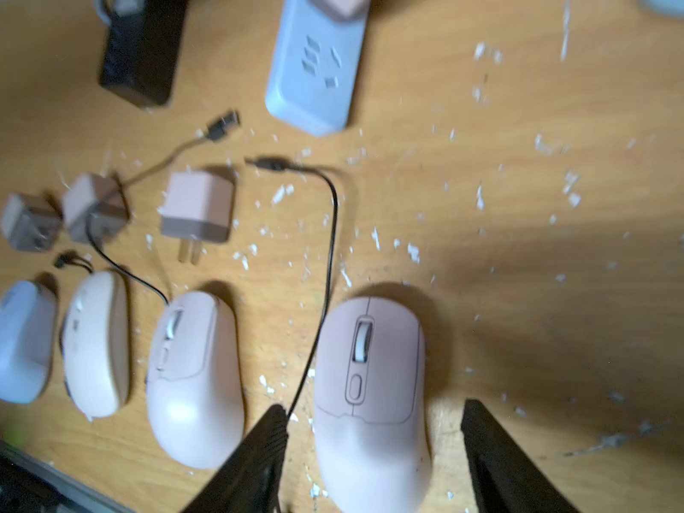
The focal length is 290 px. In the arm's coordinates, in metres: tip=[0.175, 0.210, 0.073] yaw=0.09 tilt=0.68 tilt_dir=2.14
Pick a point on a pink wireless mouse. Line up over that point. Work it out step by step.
Pink wireless mouse: at (370, 378)
Spot straight below the gripper: (398, 385)
Gap right in the image: about -0.013 m
Gap up in the image: about 0.002 m
Image right, in the arm's axes = (cos(yaw), sin(yaw)) = (cos(0.09), sin(0.09)) = (0.996, 0.090)
Image up, in the arm's axes = (-sin(yaw), cos(yaw)) = (-0.090, 0.996)
Move = gap right * image right + gap up * image up = -0.013 * (0.996, 0.090) + 0.002 * (-0.090, 0.996) = (-0.013, 0.001) m
New position = tip + move = (0.175, 0.210) + (-0.013, 0.001) = (0.162, 0.211) m
Length of the move = sqrt((-0.013)^2 + 0.001^2) = 0.013 m
Lined up already (within 0.02 m)? 0.013 < 0.02, so yes
